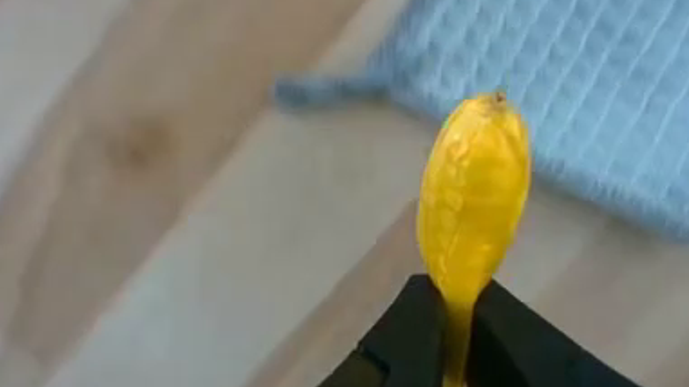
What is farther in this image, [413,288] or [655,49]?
[655,49]

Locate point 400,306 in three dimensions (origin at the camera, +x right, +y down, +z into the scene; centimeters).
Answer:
(0.9, 1.7, 8.9)

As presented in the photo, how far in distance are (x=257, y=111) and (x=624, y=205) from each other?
99 mm

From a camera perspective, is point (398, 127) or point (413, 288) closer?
point (413, 288)

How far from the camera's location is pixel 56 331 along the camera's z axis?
0.168 meters

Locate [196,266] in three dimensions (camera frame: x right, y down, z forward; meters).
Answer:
(-0.040, 0.020, 0.164)

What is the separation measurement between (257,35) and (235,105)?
1.9 cm

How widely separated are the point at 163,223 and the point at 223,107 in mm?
35

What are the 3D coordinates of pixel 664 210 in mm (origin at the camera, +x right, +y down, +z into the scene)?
(85, 5, 149)

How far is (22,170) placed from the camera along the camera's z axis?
0.156 meters

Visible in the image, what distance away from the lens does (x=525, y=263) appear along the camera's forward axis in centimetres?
16.6

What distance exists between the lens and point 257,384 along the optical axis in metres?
0.174

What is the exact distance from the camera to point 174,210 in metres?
0.160

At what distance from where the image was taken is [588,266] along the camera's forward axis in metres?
0.167

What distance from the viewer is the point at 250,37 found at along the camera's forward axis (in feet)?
0.488

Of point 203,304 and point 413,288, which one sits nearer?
point 413,288

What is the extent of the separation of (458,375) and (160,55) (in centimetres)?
10.7

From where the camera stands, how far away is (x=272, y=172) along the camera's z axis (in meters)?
0.158

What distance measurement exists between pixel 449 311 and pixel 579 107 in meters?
0.083

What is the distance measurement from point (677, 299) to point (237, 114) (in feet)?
0.462

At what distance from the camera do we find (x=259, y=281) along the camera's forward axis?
166 millimetres
